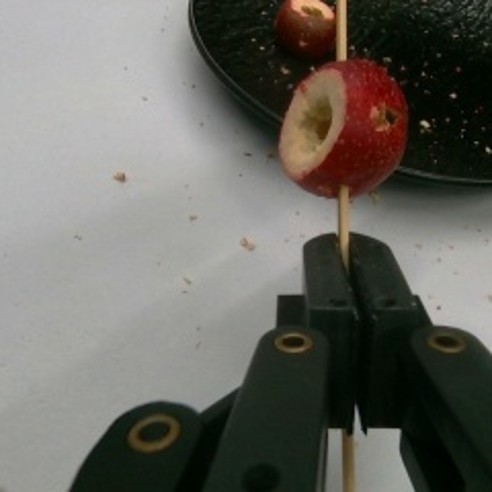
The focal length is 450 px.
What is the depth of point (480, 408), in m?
0.056
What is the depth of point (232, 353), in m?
0.132
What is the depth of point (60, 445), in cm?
11.0
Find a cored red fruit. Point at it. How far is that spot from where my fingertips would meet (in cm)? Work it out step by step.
Where the fingertips would meet: pixel (333, 275), depth ≈ 11.4 cm
Cored red fruit: pixel (345, 128), depth ≈ 8.3 cm
Ahead = object depth − fingertip depth = 8.3 − 11.4 = -3.1 cm
Right of the fingertips ≈ 0.0 cm
Down from the fingertips ≈ -2.9 cm
Total distance = √(ahead² + right² + down²) = √((-3.1)² + 0.0² + (-2.9)²) = 4.2 cm
